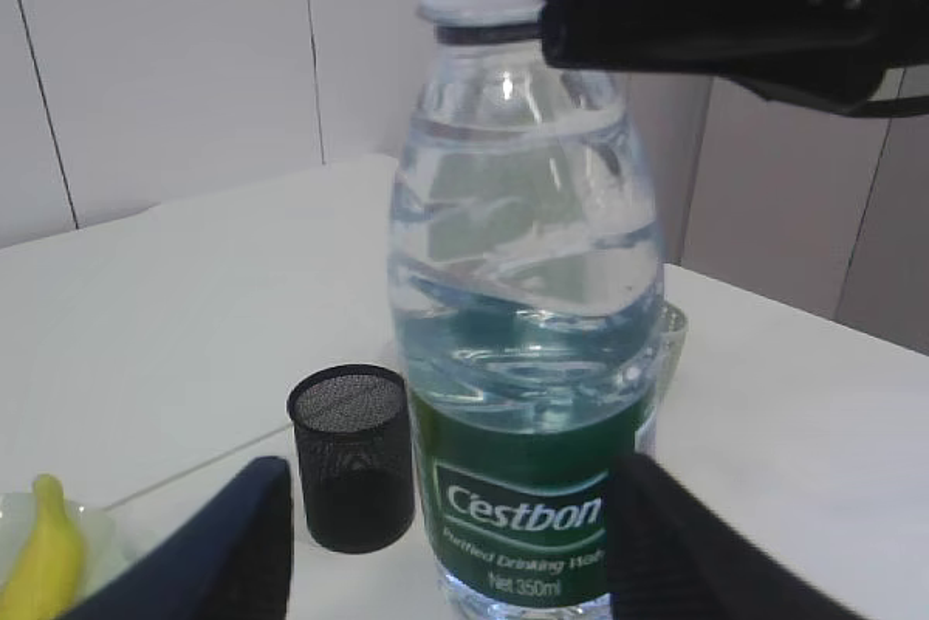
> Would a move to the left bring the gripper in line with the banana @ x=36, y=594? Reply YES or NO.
YES
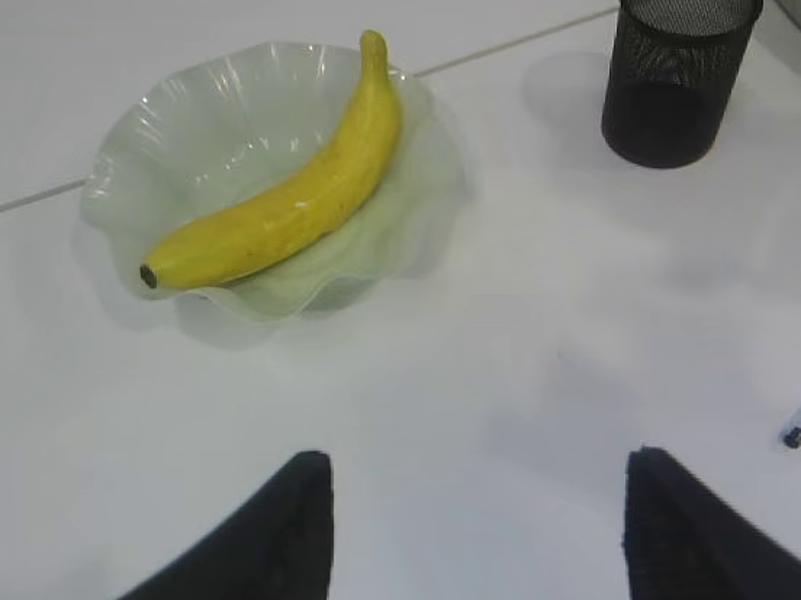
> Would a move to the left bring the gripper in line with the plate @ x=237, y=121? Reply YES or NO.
YES
